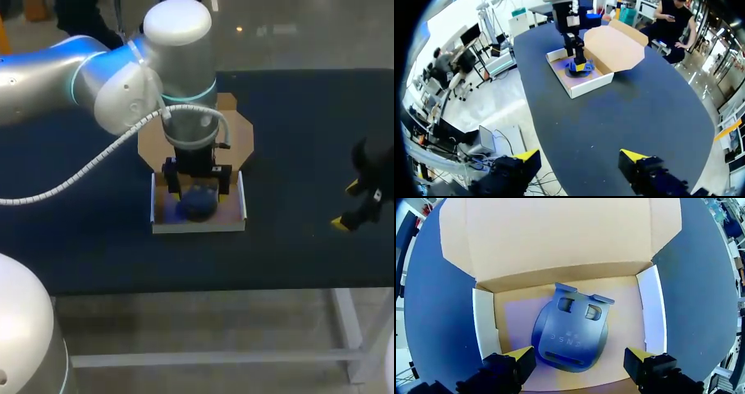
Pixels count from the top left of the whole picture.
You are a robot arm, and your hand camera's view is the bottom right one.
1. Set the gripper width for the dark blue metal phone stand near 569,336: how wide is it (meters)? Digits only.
0.082
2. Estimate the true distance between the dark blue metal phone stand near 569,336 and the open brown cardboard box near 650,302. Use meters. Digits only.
0.095
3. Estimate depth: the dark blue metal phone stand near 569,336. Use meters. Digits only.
0.122
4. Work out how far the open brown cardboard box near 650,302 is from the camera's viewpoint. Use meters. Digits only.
0.131
